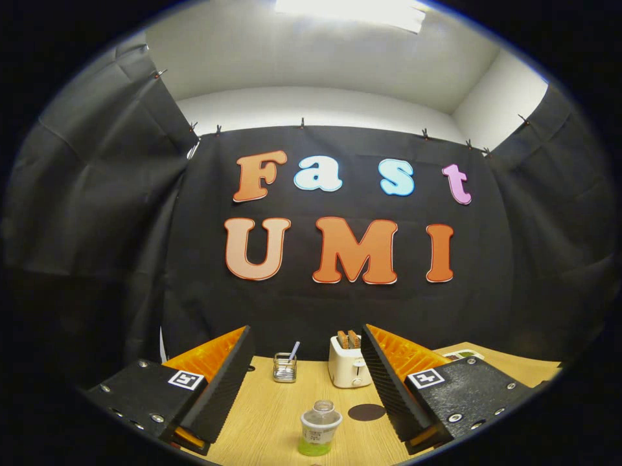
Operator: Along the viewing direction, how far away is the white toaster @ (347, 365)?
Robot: 44.1cm
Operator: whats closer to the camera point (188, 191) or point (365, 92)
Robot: Point (188, 191)
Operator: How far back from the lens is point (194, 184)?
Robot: 95.3cm
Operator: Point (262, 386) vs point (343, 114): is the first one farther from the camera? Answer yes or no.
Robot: No
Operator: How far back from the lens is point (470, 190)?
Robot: 92.4cm
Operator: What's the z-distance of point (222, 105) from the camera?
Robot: 206.2cm
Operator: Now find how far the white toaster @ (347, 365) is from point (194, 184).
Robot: 110.4cm
